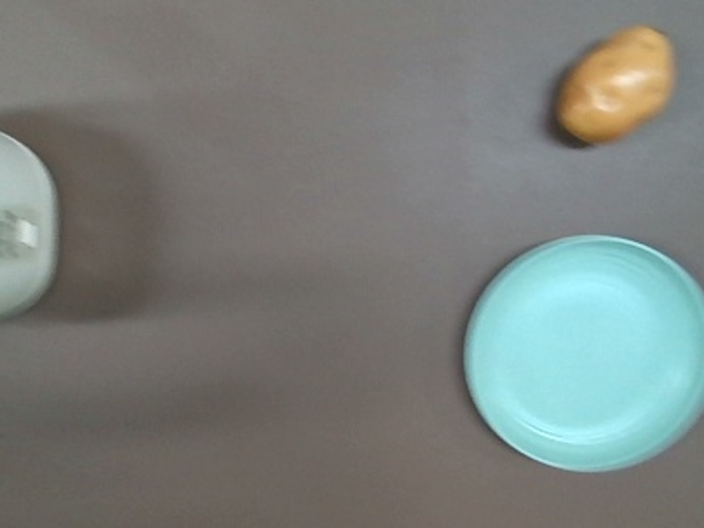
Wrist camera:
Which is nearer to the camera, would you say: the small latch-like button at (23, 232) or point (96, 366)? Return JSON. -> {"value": "small latch-like button at (23, 232)"}
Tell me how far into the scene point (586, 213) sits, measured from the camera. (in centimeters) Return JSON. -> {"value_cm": 57.0}
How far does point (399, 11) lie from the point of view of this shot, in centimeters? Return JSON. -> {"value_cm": 56.4}
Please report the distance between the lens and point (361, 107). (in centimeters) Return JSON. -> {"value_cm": 57.3}
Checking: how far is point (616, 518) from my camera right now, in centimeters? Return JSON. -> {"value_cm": 59.1}
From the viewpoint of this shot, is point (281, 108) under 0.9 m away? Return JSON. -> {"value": true}
